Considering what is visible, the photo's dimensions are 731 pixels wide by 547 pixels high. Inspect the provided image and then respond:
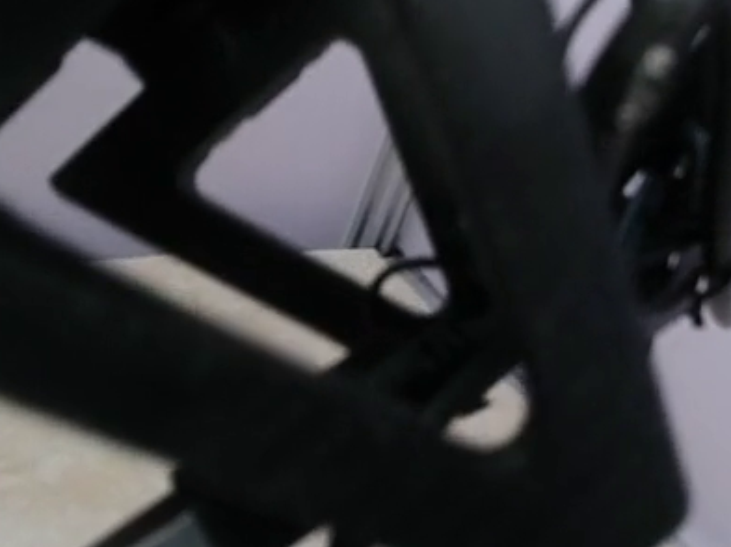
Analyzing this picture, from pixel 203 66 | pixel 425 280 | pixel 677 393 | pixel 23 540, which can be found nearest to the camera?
pixel 203 66

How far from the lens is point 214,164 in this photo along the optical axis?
0.768 m

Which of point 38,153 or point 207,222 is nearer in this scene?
point 207,222

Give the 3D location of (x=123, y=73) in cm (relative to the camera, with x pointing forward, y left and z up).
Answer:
(67.2, 17.5, 14.4)

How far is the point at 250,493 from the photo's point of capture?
0.066m

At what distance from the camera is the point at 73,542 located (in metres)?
0.463

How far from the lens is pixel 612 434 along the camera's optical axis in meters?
0.069

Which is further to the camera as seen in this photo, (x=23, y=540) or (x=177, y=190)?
(x=23, y=540)

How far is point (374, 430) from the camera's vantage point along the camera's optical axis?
6.6cm

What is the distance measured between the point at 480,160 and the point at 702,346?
2.044 ft

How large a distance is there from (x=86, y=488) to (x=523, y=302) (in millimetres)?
475

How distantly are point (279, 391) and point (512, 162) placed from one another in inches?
0.86

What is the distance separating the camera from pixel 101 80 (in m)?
0.666

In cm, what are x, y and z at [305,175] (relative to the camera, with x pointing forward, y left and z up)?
(83.2, 5.2, 8.6)

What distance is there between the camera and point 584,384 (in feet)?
0.221

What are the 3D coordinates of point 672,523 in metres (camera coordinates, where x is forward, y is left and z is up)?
(0.071, -0.024, -0.020)

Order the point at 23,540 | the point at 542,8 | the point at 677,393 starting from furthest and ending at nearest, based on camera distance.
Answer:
the point at 677,393 > the point at 23,540 > the point at 542,8

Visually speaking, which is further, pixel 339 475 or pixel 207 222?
pixel 207 222

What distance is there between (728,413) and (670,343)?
0.067m

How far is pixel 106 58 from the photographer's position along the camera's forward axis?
659mm

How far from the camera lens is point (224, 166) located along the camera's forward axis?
77.5 cm

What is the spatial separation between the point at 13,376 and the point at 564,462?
0.129ft
